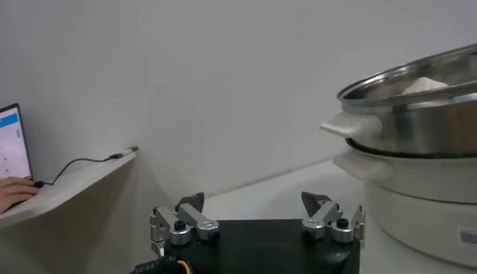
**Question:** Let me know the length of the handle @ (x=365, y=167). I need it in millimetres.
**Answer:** 83mm.

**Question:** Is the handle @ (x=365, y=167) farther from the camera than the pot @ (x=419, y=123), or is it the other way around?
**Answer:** The handle.

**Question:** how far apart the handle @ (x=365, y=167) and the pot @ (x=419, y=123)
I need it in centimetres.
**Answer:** 8.4cm.

